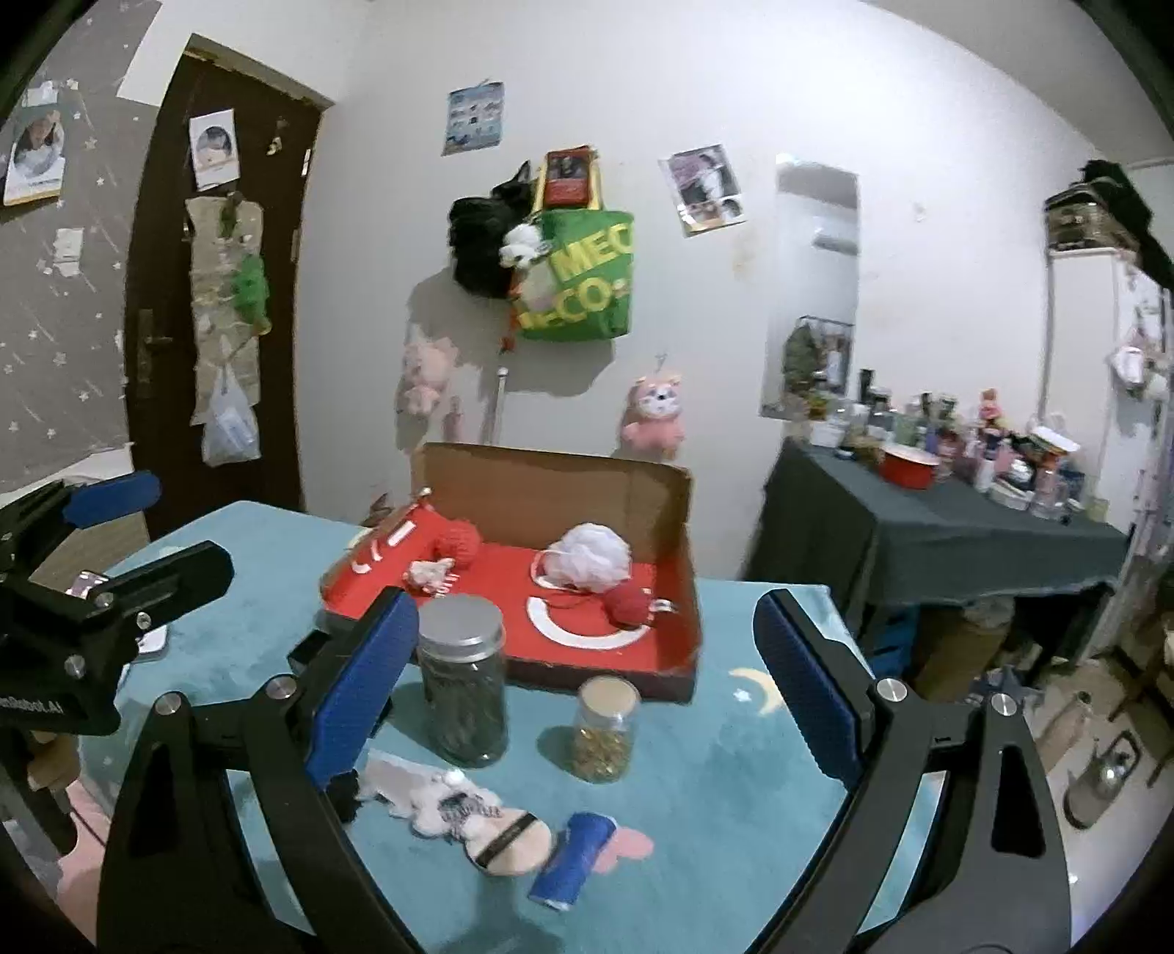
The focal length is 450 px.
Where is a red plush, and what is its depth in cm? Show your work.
Pixel: (625, 604)
Endpoints: (608, 615), (649, 595)
Apparent size = √((649 − 608)² + (615 − 595)²) = 46 px
Real size ≈ 4.7 cm
Distance = focal length × real size / apparent size = 450 × 4.7 / 46 = 46.0 cm
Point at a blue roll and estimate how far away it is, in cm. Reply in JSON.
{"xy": [601, 826], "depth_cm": 21.9}
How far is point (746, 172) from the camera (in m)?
1.124
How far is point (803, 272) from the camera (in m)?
1.192
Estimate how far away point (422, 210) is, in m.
1.300
